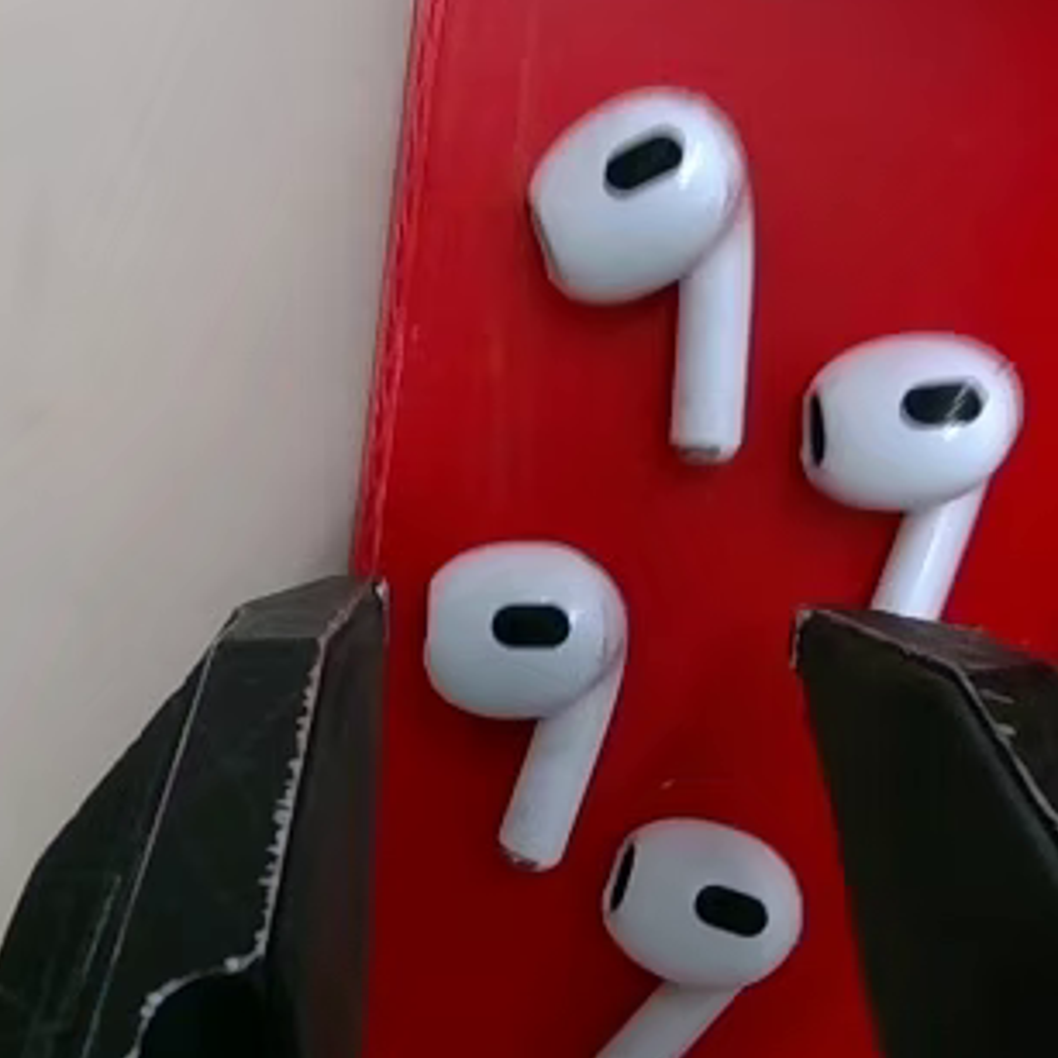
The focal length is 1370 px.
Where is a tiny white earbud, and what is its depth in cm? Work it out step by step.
Pixel: (639, 194)
Edges: (553, 275), (753, 275)
Apparent span = 753 - 553 = 200 px
True span ≈ 1.7 cm
Distance = focal length * true span / apparent span = 1370 * 1.7 / 200 = 11.6 cm
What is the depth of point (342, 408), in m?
0.121
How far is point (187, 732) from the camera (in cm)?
7.5
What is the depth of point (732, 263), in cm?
11.4
